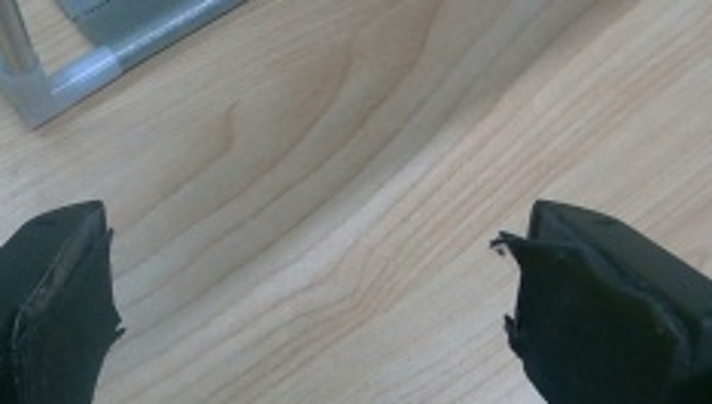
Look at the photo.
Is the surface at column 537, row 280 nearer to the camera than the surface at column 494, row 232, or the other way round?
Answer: The surface at column 537, row 280.
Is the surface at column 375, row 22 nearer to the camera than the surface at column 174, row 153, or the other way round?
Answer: The surface at column 174, row 153.
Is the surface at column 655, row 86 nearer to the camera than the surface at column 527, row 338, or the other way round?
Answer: The surface at column 527, row 338.
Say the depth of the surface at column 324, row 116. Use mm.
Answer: 228mm.
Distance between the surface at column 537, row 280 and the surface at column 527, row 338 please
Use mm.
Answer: 12mm.
